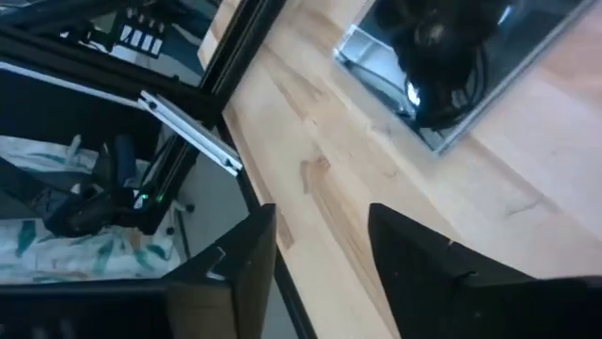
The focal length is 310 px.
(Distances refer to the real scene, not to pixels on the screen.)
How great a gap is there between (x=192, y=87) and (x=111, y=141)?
2276 mm

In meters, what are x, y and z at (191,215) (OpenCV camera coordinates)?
(-0.827, 0.373, 2.348)

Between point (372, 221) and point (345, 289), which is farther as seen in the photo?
point (345, 289)

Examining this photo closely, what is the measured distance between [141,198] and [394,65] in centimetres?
46.9

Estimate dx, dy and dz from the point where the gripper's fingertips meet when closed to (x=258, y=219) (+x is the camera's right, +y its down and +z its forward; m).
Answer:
(-0.023, -0.003, -0.019)

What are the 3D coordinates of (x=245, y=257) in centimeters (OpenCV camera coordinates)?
(-1.2, 2.0, 6.7)

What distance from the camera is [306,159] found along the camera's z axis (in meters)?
0.29

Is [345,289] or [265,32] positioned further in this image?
[265,32]

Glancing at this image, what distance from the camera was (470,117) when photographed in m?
0.19

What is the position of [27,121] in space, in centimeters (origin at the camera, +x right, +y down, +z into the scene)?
(-199.1, -33.2, 222.6)

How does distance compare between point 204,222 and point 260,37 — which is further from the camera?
point 204,222

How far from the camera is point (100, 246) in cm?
223.7

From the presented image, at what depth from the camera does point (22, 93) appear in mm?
2226

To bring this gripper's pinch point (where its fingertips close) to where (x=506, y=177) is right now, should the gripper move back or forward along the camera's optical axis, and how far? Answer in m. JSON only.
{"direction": "forward", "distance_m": 0.059}

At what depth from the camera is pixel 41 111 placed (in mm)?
2281

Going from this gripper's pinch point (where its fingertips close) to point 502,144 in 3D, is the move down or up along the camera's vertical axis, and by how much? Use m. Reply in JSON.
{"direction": "up", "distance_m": 0.031}

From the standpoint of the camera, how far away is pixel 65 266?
202.1 cm

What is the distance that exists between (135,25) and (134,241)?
5.698 feet

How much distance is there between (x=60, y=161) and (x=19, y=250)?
746 mm

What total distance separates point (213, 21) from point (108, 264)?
2276 millimetres

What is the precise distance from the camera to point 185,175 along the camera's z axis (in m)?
0.50

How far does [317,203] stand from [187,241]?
2295 mm

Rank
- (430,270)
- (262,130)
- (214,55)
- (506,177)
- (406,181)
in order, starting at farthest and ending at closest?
(214,55), (262,130), (406,181), (506,177), (430,270)

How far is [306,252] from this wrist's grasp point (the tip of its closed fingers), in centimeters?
17.0

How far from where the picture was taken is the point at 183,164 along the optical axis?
0.48m

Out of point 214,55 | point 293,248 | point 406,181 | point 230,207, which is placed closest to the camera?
point 406,181

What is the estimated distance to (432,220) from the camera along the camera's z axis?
0.19 m
